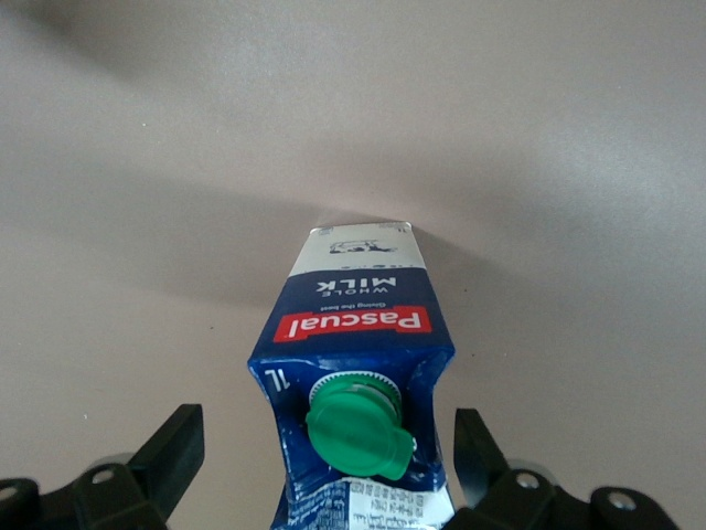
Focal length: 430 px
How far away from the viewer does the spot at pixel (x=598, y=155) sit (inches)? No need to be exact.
The distance from the camera to the spot at pixel (x=598, y=155) is 12 inches.
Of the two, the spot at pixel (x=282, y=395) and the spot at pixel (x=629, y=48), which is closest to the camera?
When the spot at pixel (x=282, y=395) and the spot at pixel (x=629, y=48) are compared by distance to the camera, the closer is the spot at pixel (x=282, y=395).
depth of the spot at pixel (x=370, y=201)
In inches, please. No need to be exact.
The image puts the spot at pixel (x=370, y=201) at a depth of 12 inches.
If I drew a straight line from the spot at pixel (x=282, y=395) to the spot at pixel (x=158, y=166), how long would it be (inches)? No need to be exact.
The actual distance between the spot at pixel (x=282, y=395) and the spot at pixel (x=158, y=166) is close to 9 inches.
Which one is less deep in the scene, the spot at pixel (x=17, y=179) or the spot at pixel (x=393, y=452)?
Measured from the camera, the closer of the spot at pixel (x=17, y=179) and the spot at pixel (x=393, y=452) is the spot at pixel (x=393, y=452).
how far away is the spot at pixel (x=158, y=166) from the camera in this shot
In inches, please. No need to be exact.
In camera coordinates, the spot at pixel (x=158, y=166) has a depth of 12 inches.
